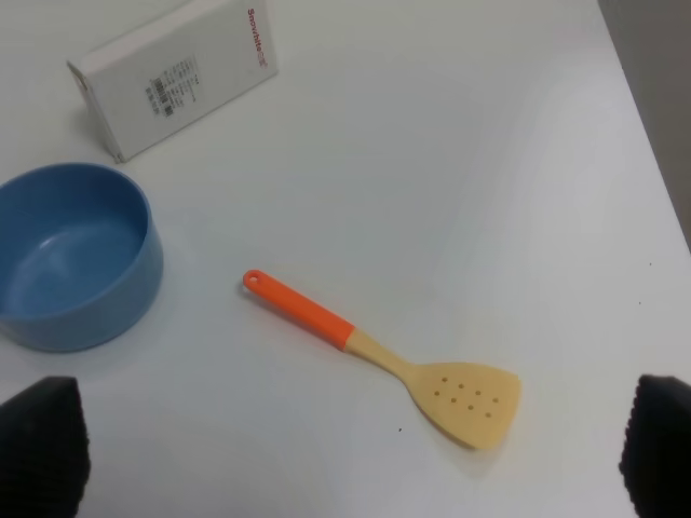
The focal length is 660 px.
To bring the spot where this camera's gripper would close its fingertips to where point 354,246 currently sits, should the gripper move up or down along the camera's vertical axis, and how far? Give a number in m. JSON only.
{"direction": "up", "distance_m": 0.039}

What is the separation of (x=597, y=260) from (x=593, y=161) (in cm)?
9.2

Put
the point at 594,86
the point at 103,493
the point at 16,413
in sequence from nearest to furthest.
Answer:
the point at 16,413 → the point at 103,493 → the point at 594,86

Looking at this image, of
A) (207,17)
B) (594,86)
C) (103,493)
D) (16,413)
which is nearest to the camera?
(16,413)

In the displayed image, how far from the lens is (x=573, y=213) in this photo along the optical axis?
0.460 meters

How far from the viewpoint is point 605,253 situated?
1.443ft

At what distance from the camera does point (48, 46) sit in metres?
0.576

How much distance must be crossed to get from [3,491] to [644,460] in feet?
0.336

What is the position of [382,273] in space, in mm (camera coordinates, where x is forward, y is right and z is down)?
(433, 23, 9)

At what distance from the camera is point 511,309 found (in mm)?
416

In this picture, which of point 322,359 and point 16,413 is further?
point 322,359

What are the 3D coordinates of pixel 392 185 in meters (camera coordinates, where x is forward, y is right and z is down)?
(0.478, 0.033, -0.054)

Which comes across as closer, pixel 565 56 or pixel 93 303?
pixel 93 303

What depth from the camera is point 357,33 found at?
22.90 inches

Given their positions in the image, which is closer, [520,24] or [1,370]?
[1,370]

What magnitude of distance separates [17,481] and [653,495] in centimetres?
10.1

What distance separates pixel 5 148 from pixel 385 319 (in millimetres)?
322

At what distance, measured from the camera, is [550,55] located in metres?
0.561

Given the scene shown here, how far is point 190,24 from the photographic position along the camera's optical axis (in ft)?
1.517

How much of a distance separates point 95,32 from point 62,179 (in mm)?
226

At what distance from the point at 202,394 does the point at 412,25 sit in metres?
0.380

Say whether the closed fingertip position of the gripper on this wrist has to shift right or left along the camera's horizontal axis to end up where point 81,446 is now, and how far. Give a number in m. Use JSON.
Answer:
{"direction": "left", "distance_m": 0.050}

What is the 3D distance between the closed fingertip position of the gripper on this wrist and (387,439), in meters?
0.258

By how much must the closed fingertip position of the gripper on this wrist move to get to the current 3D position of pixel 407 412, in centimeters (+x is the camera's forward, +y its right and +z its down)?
(25.6, 3.2, 5.8)

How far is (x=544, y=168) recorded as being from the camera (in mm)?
485

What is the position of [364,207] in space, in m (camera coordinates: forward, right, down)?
(0.466, 0.012, -0.037)

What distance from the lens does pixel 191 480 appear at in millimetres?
355
